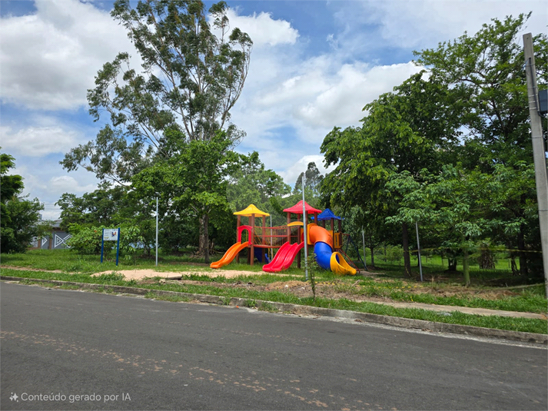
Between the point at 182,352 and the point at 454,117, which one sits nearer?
the point at 182,352

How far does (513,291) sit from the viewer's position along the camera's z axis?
1074cm

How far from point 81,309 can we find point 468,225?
1150cm

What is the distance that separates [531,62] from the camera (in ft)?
30.3

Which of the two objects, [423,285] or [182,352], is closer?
[182,352]

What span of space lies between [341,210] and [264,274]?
6394mm

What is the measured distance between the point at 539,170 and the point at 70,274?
17.0 meters

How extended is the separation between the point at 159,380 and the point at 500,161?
1699 cm

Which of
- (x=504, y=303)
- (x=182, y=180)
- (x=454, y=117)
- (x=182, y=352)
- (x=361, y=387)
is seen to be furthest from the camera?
(x=182, y=180)

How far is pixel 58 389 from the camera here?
3619mm

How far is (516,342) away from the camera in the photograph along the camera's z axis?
20.3 feet

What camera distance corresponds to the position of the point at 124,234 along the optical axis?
22531 millimetres

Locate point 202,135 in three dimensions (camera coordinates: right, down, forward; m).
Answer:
(-6.79, -6.64, 34.66)

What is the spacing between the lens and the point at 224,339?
5.68m

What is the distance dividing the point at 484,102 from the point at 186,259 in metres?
22.5

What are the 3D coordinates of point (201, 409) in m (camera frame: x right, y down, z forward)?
(-0.65, 1.82, 3.26)

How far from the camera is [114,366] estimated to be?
4285 mm

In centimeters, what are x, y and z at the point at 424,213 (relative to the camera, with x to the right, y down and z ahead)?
(545, 28, 1320)

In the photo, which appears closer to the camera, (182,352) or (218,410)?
(218,410)

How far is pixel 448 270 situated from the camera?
75.6ft

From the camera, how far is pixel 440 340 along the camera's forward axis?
6.04 meters

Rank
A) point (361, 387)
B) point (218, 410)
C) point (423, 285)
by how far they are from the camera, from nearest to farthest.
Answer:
point (218, 410) < point (361, 387) < point (423, 285)

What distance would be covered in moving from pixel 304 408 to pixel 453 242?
38.5 ft
